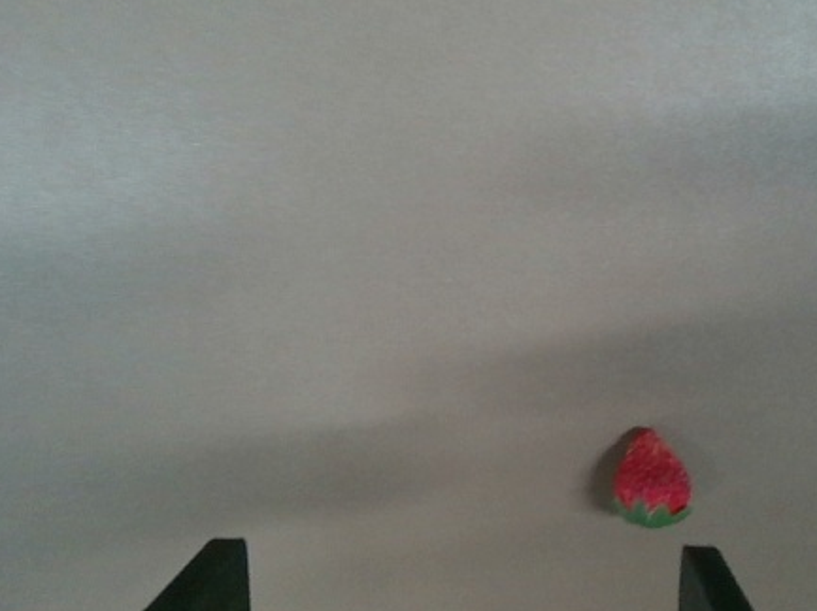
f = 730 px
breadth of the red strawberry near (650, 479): 28 millimetres
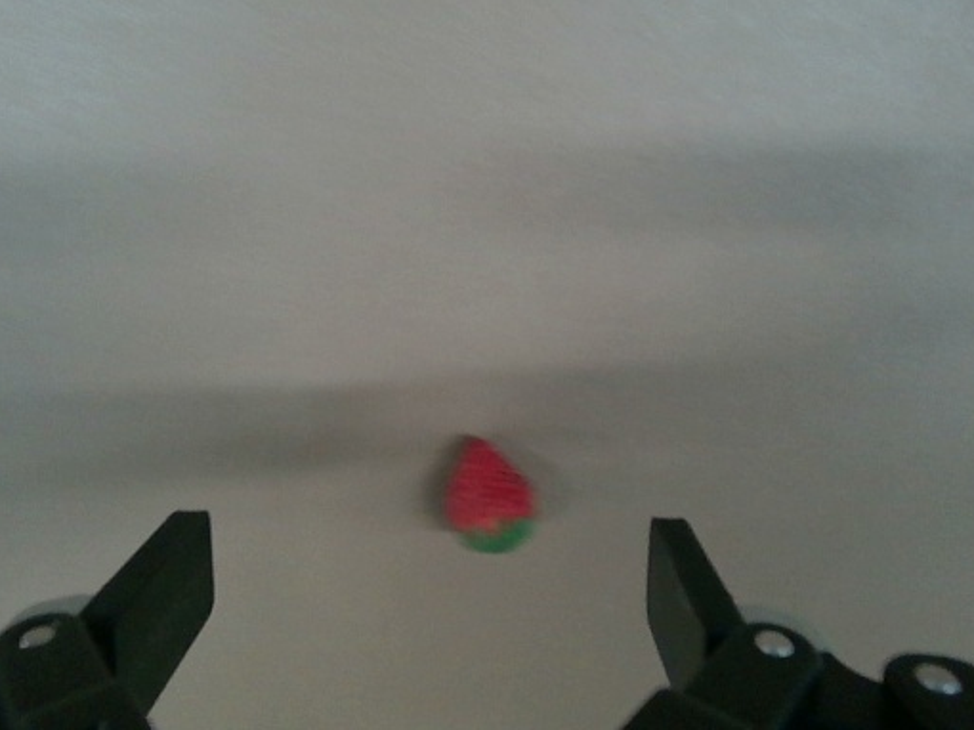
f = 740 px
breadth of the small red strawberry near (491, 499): 33 millimetres
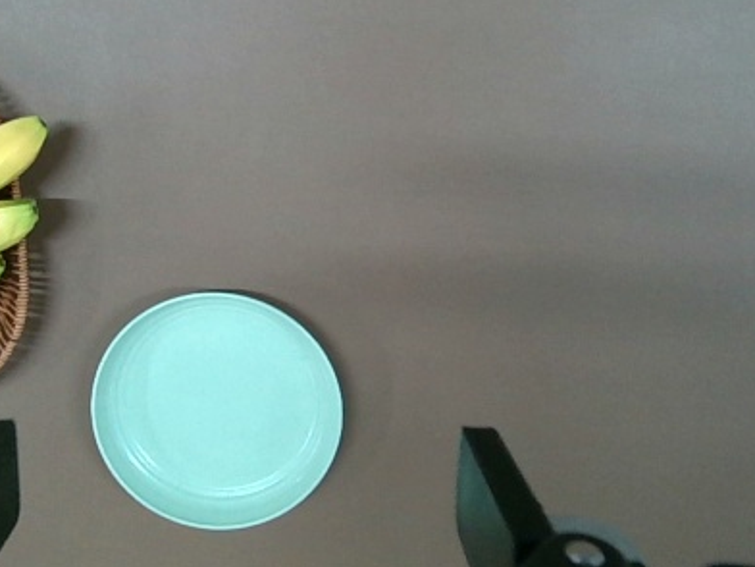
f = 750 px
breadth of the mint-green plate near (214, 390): 200 millimetres
